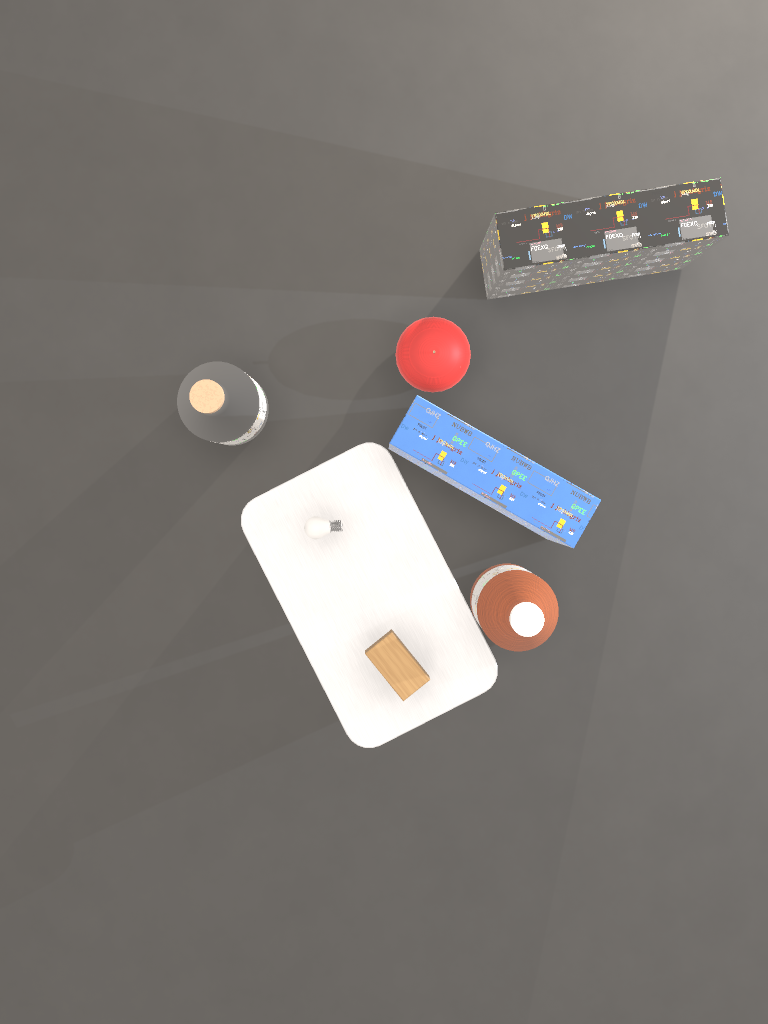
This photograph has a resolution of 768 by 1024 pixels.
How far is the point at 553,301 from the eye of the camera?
2.04m

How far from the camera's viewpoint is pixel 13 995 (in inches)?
80.85

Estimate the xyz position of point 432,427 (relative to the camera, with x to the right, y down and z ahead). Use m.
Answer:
(0.043, -0.076, 1.757)

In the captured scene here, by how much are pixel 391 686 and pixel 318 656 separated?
0.08m

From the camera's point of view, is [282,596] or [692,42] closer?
[282,596]

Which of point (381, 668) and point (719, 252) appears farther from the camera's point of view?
point (719, 252)

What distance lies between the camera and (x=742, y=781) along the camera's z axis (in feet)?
6.73

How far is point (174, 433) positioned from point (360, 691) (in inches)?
14.14

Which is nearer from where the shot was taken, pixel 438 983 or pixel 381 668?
pixel 381 668

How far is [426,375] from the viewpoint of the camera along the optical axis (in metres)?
1.98

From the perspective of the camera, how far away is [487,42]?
2039 mm

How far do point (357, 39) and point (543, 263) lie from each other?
1.382ft

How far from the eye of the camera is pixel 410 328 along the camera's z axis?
6.534 feet

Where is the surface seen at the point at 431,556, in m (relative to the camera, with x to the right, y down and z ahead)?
(0.046, 0.043, 1.881)

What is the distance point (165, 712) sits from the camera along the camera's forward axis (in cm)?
204.9

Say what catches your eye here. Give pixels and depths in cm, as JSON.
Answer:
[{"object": "block", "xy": [397, 665], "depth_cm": 184.4}]

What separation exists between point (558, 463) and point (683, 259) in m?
0.25

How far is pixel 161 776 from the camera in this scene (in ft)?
6.73
